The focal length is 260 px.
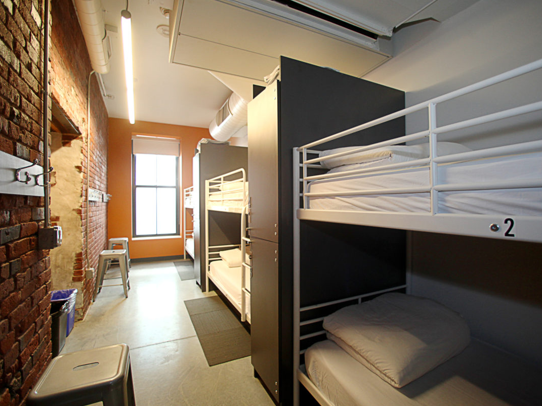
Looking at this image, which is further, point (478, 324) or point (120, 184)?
point (120, 184)

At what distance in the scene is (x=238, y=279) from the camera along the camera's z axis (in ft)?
9.47

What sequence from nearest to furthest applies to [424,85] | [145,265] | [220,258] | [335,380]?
[335,380]
[424,85]
[220,258]
[145,265]

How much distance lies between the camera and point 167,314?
317cm

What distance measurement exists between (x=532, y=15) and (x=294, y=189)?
1.70m

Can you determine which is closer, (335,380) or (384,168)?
(384,168)

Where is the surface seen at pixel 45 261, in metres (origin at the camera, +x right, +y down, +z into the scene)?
(-1.42, 0.37, 1.60)

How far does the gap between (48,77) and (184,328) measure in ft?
8.34

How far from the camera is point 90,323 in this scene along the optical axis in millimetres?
2922

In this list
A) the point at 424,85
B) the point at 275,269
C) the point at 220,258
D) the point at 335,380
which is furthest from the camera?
the point at 220,258

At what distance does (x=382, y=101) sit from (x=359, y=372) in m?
1.92

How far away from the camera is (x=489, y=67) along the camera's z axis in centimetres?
167

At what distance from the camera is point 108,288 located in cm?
416

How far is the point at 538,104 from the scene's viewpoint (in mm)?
677

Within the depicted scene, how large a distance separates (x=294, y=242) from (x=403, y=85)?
5.70 ft

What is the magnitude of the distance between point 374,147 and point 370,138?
99cm

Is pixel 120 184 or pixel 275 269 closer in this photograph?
pixel 275 269

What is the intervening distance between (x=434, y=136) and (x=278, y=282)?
1.15 metres

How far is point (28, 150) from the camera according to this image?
4.49ft

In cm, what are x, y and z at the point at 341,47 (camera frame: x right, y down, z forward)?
(60, -133, 221)

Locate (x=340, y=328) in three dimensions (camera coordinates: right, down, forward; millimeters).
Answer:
(424, 761, 1546)

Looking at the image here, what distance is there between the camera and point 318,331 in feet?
5.76

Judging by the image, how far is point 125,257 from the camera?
420 centimetres
